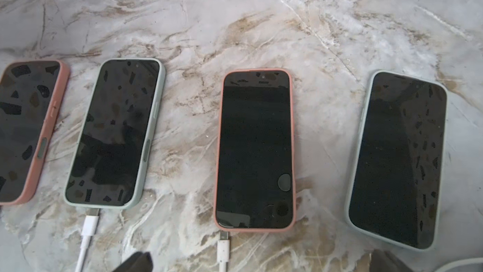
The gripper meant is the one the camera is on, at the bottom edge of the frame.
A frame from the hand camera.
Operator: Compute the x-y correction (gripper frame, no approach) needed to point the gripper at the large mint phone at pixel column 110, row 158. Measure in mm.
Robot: You'd move 150 mm left and 36 mm down.
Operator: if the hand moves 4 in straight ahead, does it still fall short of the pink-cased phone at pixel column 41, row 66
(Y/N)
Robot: Y
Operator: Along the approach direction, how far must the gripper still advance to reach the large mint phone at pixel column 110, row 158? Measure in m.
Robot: It's 0.127 m.
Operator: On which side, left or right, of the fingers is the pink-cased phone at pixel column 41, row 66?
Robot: Looks like left.
